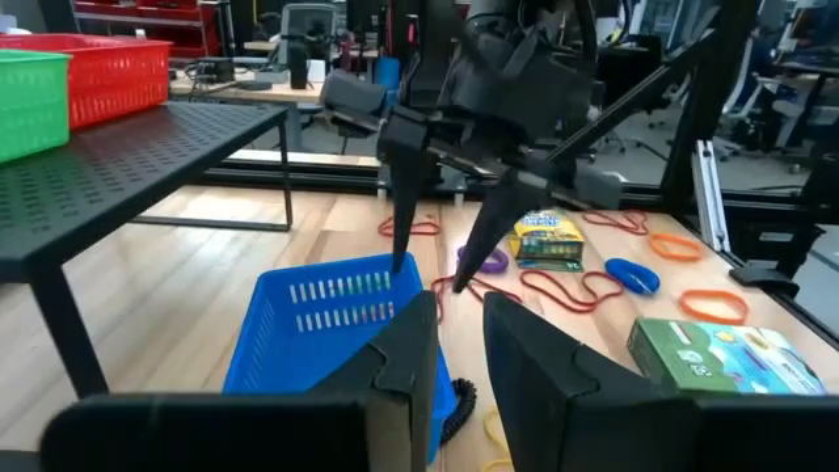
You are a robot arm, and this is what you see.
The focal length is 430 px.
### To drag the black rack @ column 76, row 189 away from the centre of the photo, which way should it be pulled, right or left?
left

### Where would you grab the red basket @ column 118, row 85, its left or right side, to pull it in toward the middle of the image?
right

